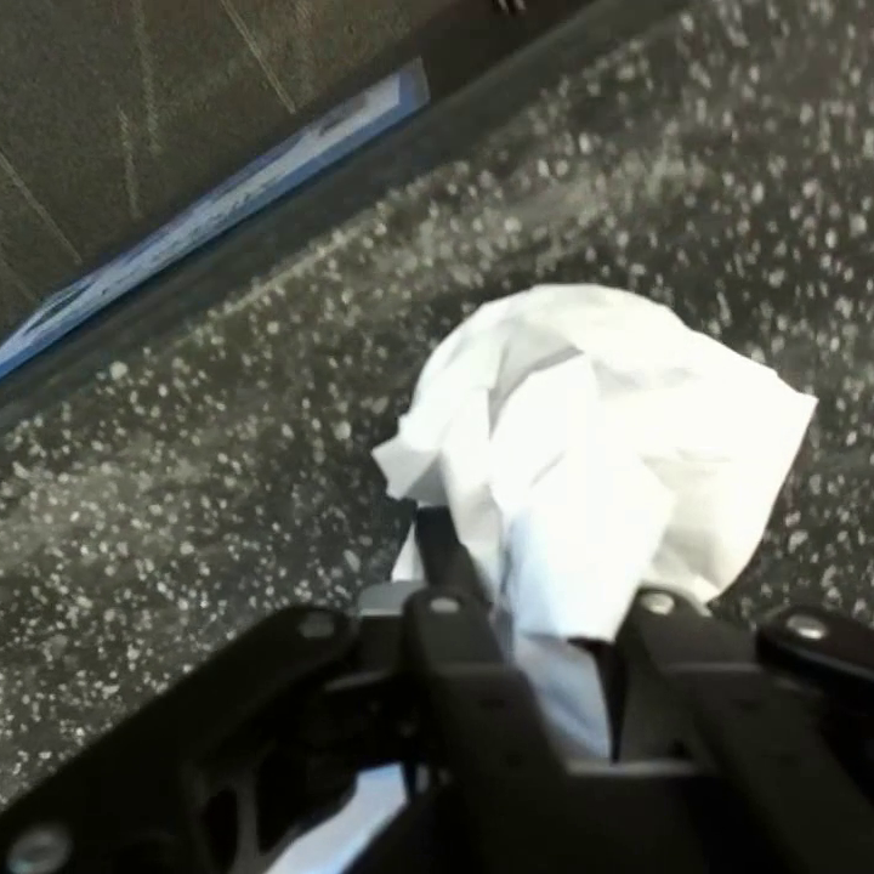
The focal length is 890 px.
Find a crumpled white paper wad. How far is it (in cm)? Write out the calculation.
Location: (626, 414)
Endpoints: (421, 370), (721, 594)
Span in the image = sqrt((721 - 421)^2 + (594 - 370)^2) = 374 px
True span: about 6.1 cm
Depth = focal length * true span / span in the image = 890 * 6.1 / 374 = 14.5 cm
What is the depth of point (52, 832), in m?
0.081
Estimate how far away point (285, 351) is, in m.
0.162
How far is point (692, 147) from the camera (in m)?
0.141
